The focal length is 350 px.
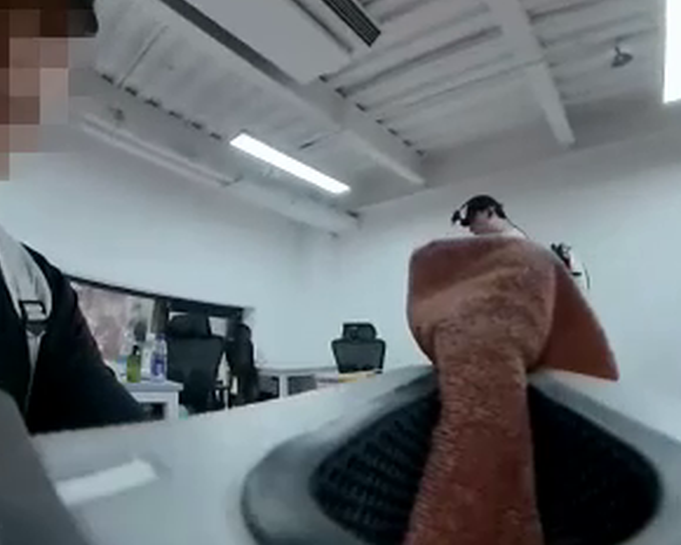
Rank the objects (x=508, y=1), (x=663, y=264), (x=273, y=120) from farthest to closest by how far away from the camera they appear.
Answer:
(x=273, y=120) → (x=663, y=264) → (x=508, y=1)

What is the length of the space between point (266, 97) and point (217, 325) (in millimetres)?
2721

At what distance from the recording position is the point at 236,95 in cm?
330.1

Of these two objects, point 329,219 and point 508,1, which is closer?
point 508,1

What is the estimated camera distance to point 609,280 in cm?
251.9

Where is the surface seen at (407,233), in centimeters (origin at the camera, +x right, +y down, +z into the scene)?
(79.1, -46.0, 430.7)

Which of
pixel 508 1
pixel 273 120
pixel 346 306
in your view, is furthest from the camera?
pixel 346 306

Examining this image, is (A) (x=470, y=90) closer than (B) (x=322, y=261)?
Yes

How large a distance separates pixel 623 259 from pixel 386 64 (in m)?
2.719

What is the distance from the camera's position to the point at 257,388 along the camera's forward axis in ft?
13.633

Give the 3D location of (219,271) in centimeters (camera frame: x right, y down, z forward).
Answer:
(-149.8, 1.0, 470.6)

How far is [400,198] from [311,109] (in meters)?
1.862

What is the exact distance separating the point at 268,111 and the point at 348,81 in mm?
978

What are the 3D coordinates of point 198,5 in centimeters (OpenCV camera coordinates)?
(-99.1, -149.4, 187.8)

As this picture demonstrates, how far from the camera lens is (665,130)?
2.105 meters

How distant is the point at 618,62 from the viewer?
1.381m

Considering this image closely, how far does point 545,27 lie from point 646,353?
2.851 metres

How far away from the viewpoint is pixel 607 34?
1.704 meters

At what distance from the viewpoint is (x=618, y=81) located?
2123 mm

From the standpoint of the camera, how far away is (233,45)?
2.336 meters

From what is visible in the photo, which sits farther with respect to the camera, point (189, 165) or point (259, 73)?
point (189, 165)

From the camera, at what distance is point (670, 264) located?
2.111 meters

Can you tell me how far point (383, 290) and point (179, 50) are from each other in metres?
3.284
